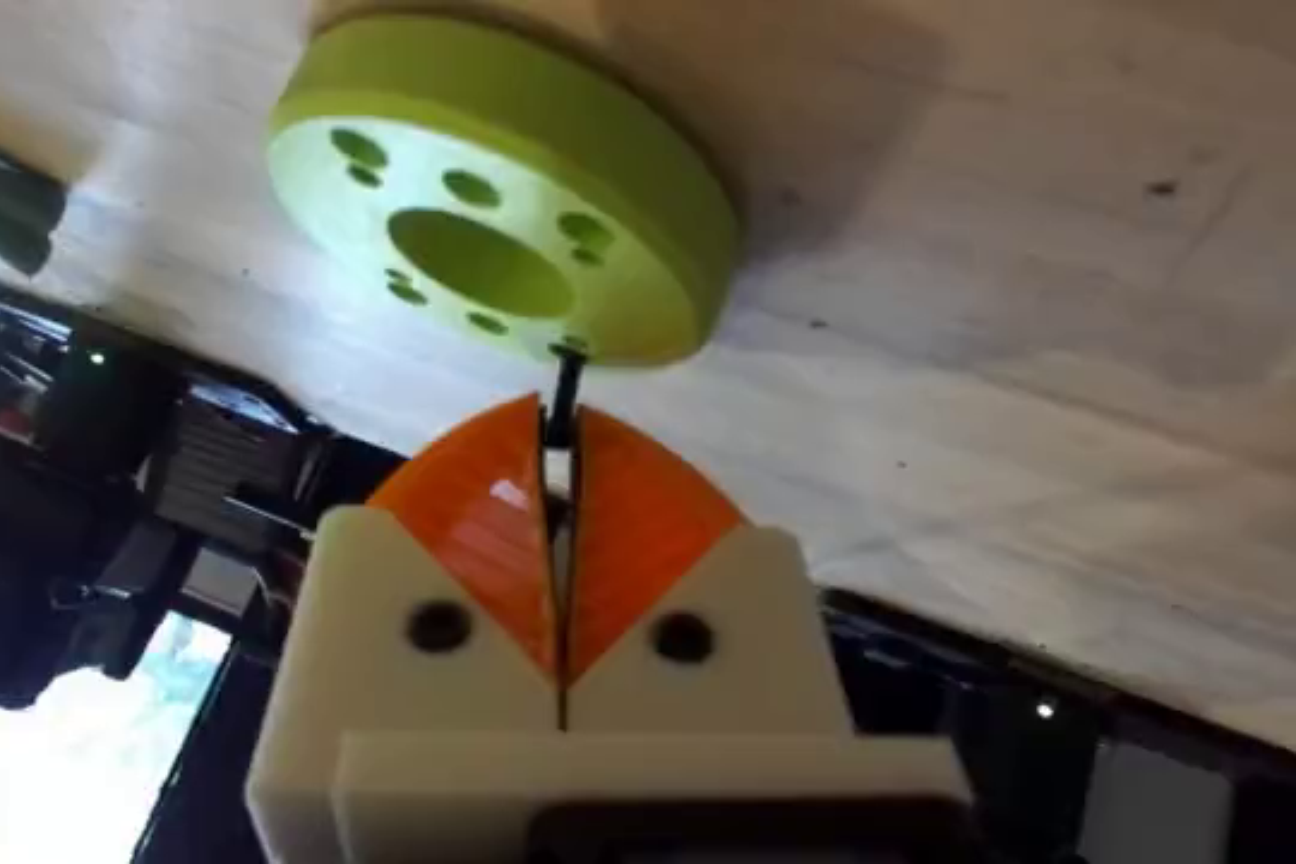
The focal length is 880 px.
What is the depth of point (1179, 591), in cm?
24.3
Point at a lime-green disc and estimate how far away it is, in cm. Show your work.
Location: (519, 205)
Opposite edges: (278, 109), (733, 267)
Size in the image = √((733 − 278)² + (267 − 109)²) = 482 px
Real size ≈ 9.3 cm
Distance = focal length × real size ÷ size in the image = 880 × 9.3 ÷ 482 = 17.0 cm
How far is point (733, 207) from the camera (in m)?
0.151
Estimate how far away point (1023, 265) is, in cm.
13.6
